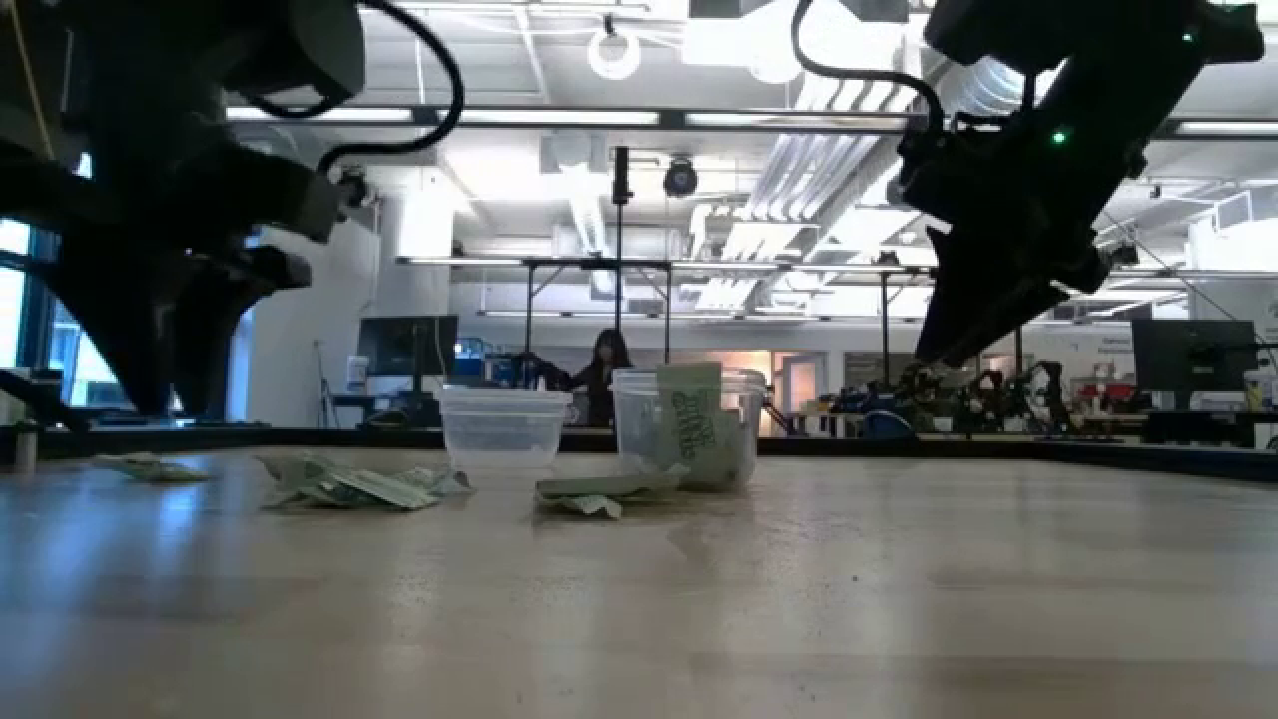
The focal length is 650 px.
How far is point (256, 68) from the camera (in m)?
0.31
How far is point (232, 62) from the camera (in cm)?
30.5
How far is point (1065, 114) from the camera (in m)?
0.34
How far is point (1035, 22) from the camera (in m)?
0.31
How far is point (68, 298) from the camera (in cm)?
29.4
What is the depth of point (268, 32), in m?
0.29
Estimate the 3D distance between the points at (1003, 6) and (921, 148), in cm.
8.1
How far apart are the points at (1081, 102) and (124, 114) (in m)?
0.47
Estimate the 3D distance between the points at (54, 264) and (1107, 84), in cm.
49.4
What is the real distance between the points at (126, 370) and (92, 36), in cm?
16.0
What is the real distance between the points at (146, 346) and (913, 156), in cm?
40.9
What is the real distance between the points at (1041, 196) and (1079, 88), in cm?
5.5
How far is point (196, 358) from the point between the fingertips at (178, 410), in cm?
3.2
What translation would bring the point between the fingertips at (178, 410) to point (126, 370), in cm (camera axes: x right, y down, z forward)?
-0.7, -2.1, -2.5
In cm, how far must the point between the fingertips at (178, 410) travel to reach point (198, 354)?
3.4
